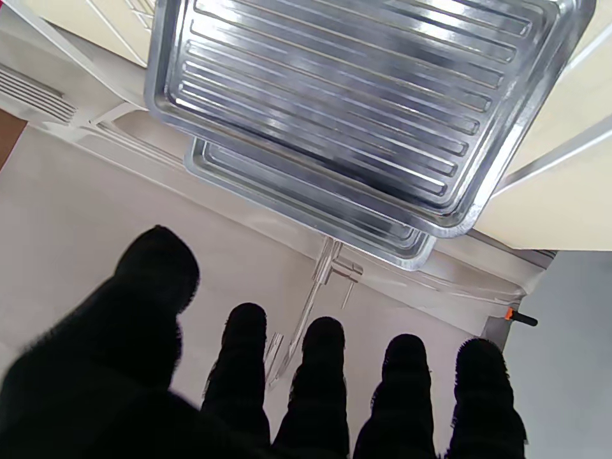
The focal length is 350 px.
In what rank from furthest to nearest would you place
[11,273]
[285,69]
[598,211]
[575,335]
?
[575,335], [11,273], [598,211], [285,69]

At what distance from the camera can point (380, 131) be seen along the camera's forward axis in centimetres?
20.9

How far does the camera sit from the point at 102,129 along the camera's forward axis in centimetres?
56.8

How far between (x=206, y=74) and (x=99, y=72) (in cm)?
42.4

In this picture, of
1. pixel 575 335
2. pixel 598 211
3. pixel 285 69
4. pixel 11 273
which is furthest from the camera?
pixel 575 335

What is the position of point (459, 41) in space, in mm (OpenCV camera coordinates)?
(78, -96, 175)

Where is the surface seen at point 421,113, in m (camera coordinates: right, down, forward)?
(0.066, -0.066, 0.197)

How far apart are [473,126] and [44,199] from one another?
0.623m

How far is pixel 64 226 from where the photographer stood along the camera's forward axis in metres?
0.558

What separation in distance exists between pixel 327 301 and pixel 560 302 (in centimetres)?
56.7

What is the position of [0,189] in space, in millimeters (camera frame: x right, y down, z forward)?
(-476, -62, 560)

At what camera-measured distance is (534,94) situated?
171mm

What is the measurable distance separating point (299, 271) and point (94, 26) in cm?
47.7

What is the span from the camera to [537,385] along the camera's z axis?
0.750 m

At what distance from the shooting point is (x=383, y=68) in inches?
7.64

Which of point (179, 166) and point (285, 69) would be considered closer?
point (285, 69)

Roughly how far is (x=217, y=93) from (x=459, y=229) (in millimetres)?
180

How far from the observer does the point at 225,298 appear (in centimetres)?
59.2

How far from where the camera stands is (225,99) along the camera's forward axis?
237 mm

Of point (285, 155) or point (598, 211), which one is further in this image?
point (598, 211)

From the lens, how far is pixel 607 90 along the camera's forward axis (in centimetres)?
23.5

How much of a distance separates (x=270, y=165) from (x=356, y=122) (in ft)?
0.208

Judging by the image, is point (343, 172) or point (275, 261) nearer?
point (343, 172)
